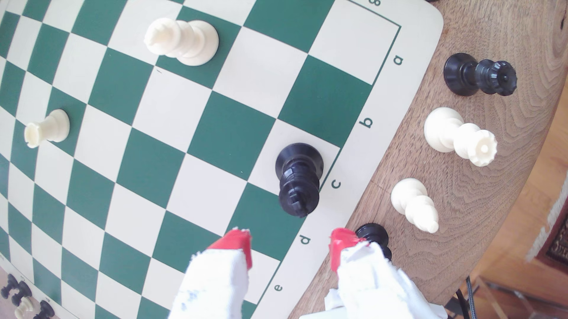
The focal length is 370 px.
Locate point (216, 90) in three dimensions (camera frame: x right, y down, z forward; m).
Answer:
(-0.042, -0.039, 0.180)

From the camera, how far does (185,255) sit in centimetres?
20.3

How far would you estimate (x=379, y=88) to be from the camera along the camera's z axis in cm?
17.9

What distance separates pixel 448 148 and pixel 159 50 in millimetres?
147

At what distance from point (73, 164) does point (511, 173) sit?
276mm

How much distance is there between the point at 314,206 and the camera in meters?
0.141

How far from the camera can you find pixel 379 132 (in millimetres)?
184

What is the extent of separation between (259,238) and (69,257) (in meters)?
0.149

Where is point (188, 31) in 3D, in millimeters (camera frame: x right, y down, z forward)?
(-46, -57, 138)

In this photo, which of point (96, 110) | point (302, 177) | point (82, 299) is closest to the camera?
point (302, 177)

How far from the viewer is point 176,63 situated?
6.93 inches

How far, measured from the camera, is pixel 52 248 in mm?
207

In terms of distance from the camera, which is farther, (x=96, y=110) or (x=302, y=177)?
(x=96, y=110)

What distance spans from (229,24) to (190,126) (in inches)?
2.27

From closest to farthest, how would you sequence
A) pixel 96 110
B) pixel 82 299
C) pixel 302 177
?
pixel 302 177, pixel 96 110, pixel 82 299

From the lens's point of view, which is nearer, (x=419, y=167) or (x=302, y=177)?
(x=302, y=177)

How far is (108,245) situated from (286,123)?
0.141 meters

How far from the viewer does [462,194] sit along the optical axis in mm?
194

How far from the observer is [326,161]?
188 millimetres

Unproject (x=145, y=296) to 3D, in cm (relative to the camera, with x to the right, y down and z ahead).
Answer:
(-10.4, 8.8, 21.2)

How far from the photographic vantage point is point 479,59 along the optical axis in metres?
0.174

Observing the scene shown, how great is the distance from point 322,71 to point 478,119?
0.093 m
